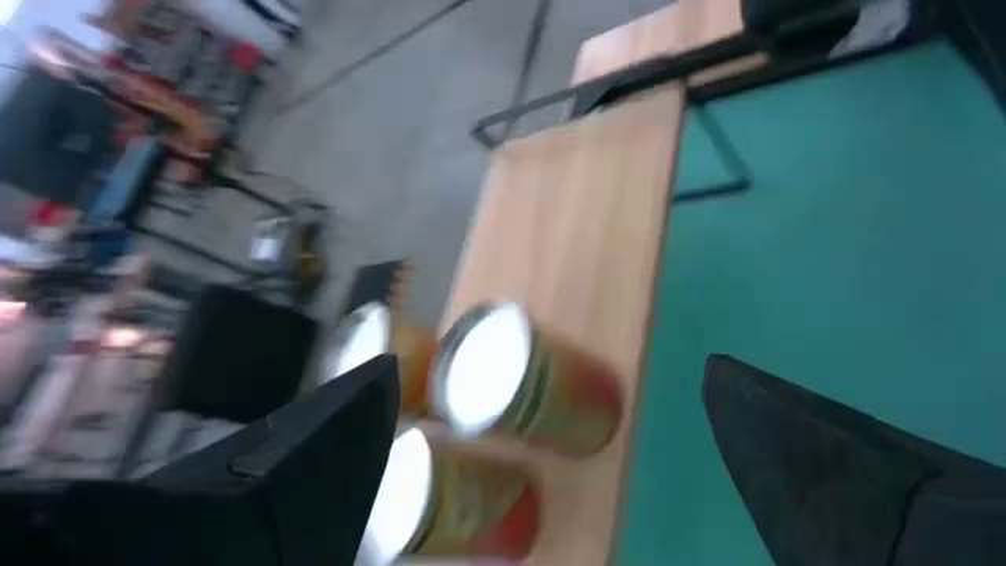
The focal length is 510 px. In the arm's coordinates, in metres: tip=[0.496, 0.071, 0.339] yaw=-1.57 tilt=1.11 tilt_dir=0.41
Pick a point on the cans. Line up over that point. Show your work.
Cans: pixel (519, 385)
Spot straight below the gripper: (852, 552)
Offset right in the picture ≈ -0.080 m
Offset up in the picture ≈ 0.053 m
Picture right, in the arm's axes = (cos(yaw), sin(yaw)) = (cos(-1.57), sin(-1.57)) = (0.001, -1.000)
Picture up, in the arm's axes = (-sin(yaw), cos(yaw)) = (1.000, 0.001)
Move = offset right × picture right + offset up × picture up = -0.080 × (0.001, -1.000) + 0.053 × (1.000, 0.001) = (0.053, 0.080) m
Target = tip + move = (0.496, 0.071) + (0.053, 0.080) = (0.549, 0.151) m
Length of the move = √(0.053² + 0.080²) = 0.096 m
Lined up before moving (within 0.02 m)? 0.096 ≥ 0.02, so no
